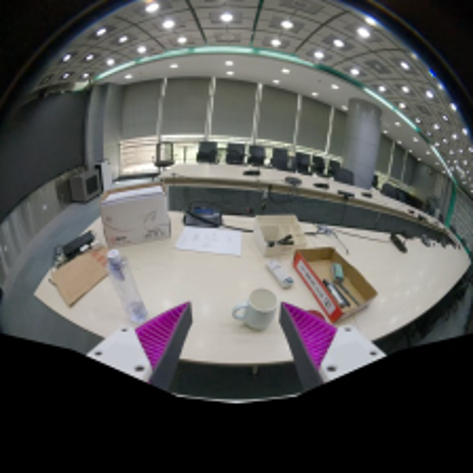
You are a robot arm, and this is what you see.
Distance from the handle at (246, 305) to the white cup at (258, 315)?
4.3 cm.

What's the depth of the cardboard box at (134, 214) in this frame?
69.0 cm.

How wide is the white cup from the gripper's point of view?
11.0 cm.

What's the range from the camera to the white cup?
43.8 cm.

